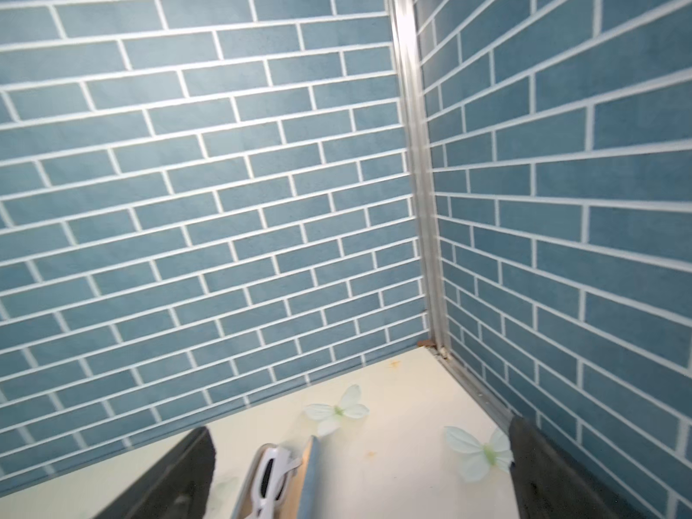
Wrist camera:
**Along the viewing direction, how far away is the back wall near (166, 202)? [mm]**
500 millimetres.

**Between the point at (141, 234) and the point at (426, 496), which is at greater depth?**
The point at (141, 234).

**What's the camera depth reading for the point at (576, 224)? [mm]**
291 millimetres.

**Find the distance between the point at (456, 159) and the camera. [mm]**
474 millimetres.

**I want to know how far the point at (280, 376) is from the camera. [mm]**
609 millimetres.

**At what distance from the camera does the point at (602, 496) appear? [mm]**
59 millimetres.

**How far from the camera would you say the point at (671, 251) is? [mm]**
221 millimetres.

